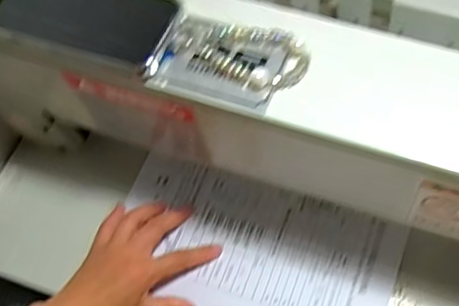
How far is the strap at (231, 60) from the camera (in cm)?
41.9
